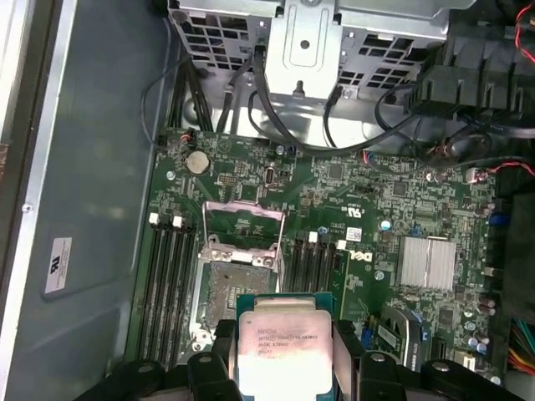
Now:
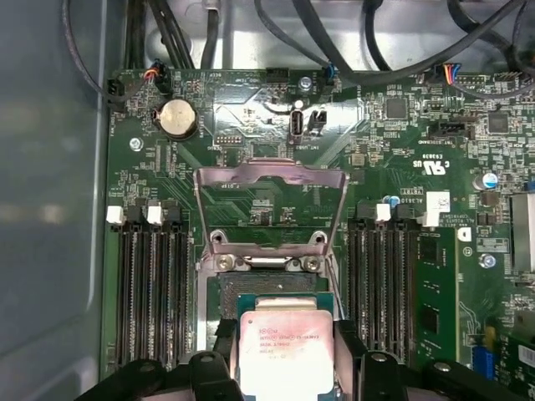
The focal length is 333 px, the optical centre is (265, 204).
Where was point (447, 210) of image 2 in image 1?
[359, 240]
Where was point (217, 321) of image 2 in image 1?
[206, 291]
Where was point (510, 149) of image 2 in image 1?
[405, 206]
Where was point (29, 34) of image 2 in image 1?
[126, 121]
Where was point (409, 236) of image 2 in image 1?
[330, 253]
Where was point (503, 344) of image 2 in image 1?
[374, 325]
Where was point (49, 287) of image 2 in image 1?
[116, 256]
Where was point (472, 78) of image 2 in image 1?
[387, 158]
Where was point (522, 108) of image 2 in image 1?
[416, 181]
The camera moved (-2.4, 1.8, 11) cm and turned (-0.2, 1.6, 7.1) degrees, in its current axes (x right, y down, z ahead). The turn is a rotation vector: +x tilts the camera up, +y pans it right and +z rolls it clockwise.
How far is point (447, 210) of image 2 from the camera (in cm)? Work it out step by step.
In image 1: (359, 240)
Lens distortion: small
Without the rotation = (359, 240) rotated by (0.2, -1.6, -7.1) degrees = (353, 227)
Parallax in x = 353 - 447 = -94 px
Pixels from centre = 353 - 265 = 88 px
Depth = (focal length * move right - pixels from centre * move ahead) / parallax = (333 * (-2.4) - 88 * 11) / (-94) = (-799.2 - 968) / (-94) = -1767.2 / (-94) = 18.8 cm
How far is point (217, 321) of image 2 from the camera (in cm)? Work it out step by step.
In image 1: (206, 291)
Lens distortion: small
Without the rotation = (206, 291) rotated by (0.2, -1.6, -7.1) degrees = (208, 297)
Parallax in y = 297 - 321 = -24 px
Pixels from centre = 297 - 204 = 93 px
Depth = (focal length * move down - pixels from centre * move ahead) / parallax = (333 * 1.8 - 93 * 11) / (-24) = (599.4 - 1023) / (-24) = -423.6 / (-24) = 17.7 cm
